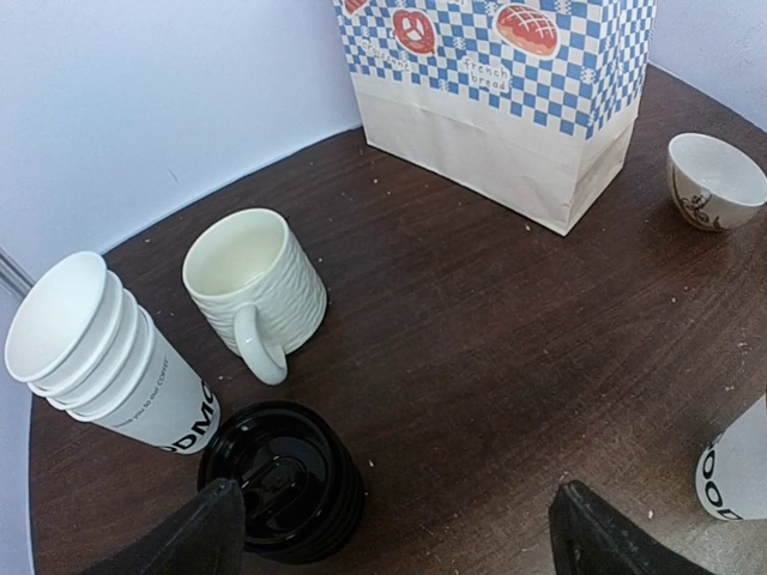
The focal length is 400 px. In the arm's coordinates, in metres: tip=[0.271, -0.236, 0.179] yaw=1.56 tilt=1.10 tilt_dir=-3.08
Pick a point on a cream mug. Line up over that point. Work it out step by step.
Cream mug: at (237, 250)
Going straight down, the gripper lands at: (435, 545)
Offset right in the picture ≈ -0.151 m
Offset up in the picture ≈ 0.216 m
Picture right, in the arm's axes = (cos(yaw), sin(yaw)) = (cos(1.56), sin(1.56)) = (0.011, 1.000)
Picture up, in the arm's axes = (-sin(yaw), cos(yaw)) = (-1.000, 0.011)
Move = offset right * picture right + offset up * picture up = -0.151 * (0.011, 1.000) + 0.216 * (-1.000, 0.011) = (-0.218, -0.149) m
Goal = tip + move = (0.271, -0.236) + (-0.218, -0.149) = (0.053, -0.385) m
Distance to move = sqrt((-0.218)^2 + (-0.149)^2) = 0.264 m
Lined up before the move (within 0.02 m)? 0.264 >= 0.02, so no
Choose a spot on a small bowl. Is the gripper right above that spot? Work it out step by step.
Small bowl: at (707, 188)
Going straight down, the gripper lands at: (435, 545)
Offset right in the picture ≈ 0.266 m
Offset up in the picture ≈ 0.233 m
Picture right, in the arm's axes = (cos(yaw), sin(yaw)) = (cos(1.56), sin(1.56)) = (0.011, 1.000)
Picture up, in the arm's axes = (-sin(yaw), cos(yaw)) = (-1.000, 0.011)
Move = offset right * picture right + offset up * picture up = 0.266 * (0.011, 1.000) + 0.233 * (-1.000, 0.011) = (-0.230, 0.269) m
Goal = tip + move = (0.271, -0.236) + (-0.230, 0.269) = (0.041, 0.033) m
Distance to move = sqrt((-0.230)^2 + 0.269^2) = 0.354 m
Lined up (within 0.02 m)? 0.354 >= 0.02, so no
